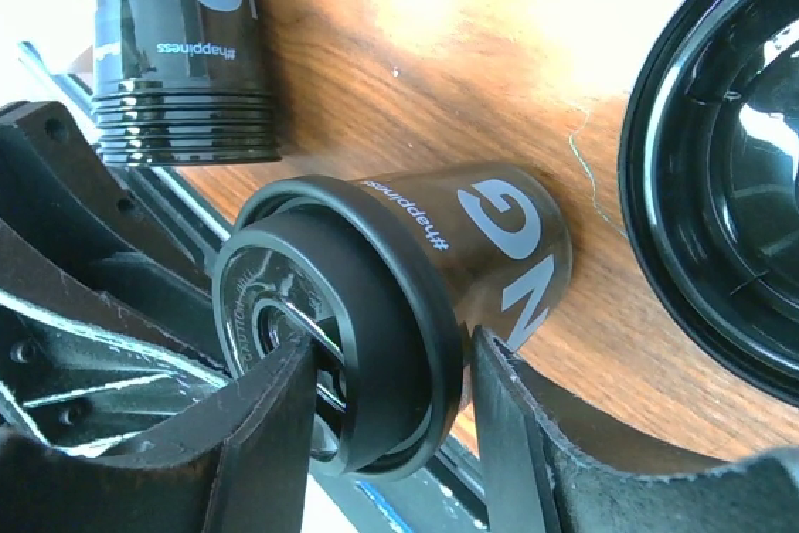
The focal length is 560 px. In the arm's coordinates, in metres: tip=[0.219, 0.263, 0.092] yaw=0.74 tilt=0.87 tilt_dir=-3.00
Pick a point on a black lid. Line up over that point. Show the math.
Black lid: pixel (731, 175)
Where the gripper would land: (395, 339)
Error right in the image ~ 0.060 m
Error up in the image ~ 0.048 m
Image right, in the arm's axes = (cos(yaw), sin(yaw)) = (cos(0.74), sin(0.74)) = (0.738, 0.674)
Image up, in the arm's axes = (-sin(yaw), cos(yaw)) = (-0.674, 0.738)
Move = error right * image right + error up * image up = 0.060 * (0.738, 0.674) + 0.048 * (-0.674, 0.738) = (0.012, 0.076) m
Target = tip + move = (0.219, 0.263) + (0.012, 0.076) = (0.231, 0.339) m
Length of the move = sqrt(0.012**2 + 0.076**2) = 0.077 m
Lined up before the move (within 0.02 m)? 0.077 >= 0.02, so no
